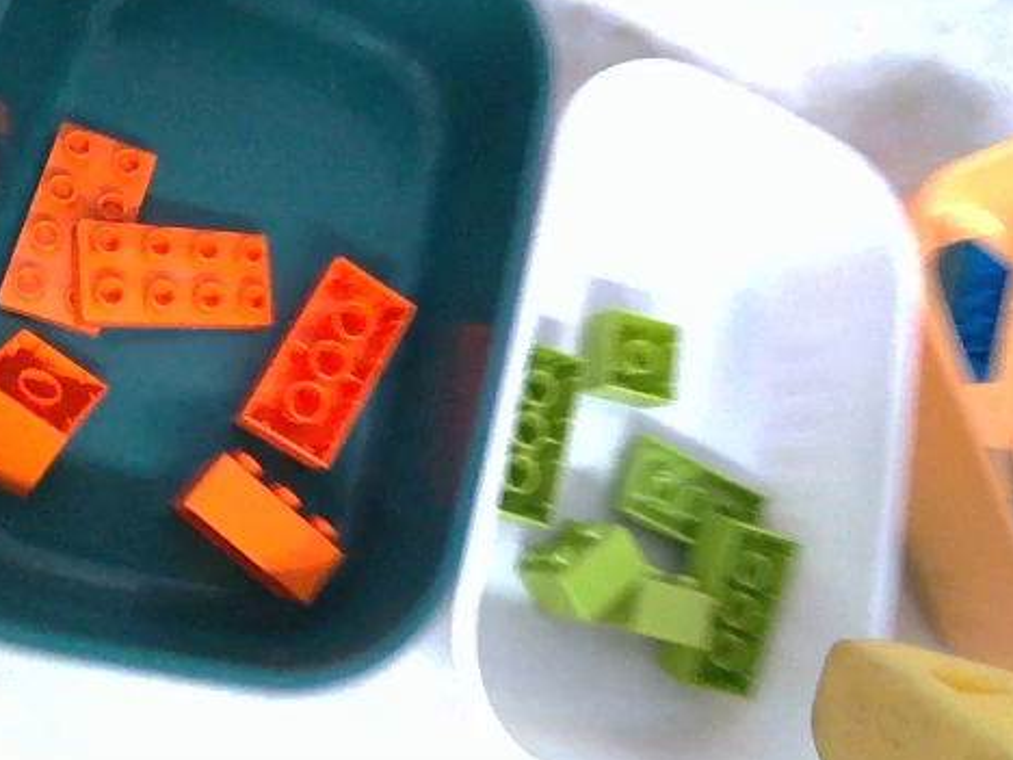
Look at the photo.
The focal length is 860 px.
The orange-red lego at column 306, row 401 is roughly 32 mm across.
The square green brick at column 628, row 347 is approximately 36 mm in width.
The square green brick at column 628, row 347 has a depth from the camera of 329 mm.
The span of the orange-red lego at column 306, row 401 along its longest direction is 67 mm.
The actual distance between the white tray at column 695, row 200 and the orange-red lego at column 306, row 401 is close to 193 mm.
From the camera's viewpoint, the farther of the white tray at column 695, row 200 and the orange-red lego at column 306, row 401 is the white tray.
